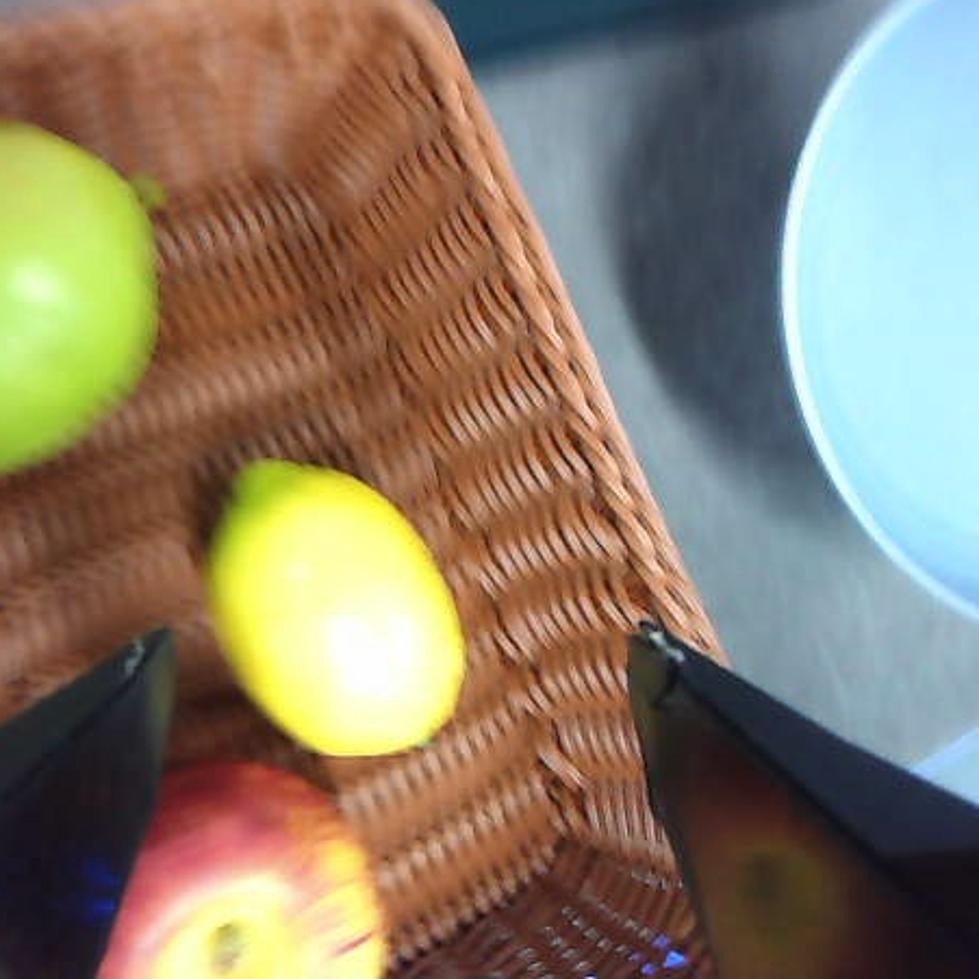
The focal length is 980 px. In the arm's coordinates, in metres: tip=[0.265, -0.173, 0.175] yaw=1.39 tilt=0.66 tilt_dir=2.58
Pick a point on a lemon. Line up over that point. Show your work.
Lemon: pixel (335, 608)
Spot straight below the gripper: (282, 683)
Gap right in the picture ≈ 0.011 m
Gap up in the picture ≈ 0.016 m
Picture right, in the arm's axes = (cos(yaw), sin(yaw)) = (cos(1.39), sin(1.39)) = (0.180, 0.984)
Picture up, in the arm's axes = (-sin(yaw), cos(yaw)) = (-0.984, 0.180)
Move = gap right * picture right + gap up * picture up = 0.011 * (0.180, 0.984) + 0.016 * (-0.984, 0.180) = (-0.014, 0.014) m
Target = tip + move = (0.265, -0.173) + (-0.014, 0.014) = (0.251, -0.159) m
Length of the move = sqrt((-0.014)^2 + 0.014^2) = 0.01980 m
Lined up to begin with (within 0.02 m)? 0.01980 < 0.02, so yes
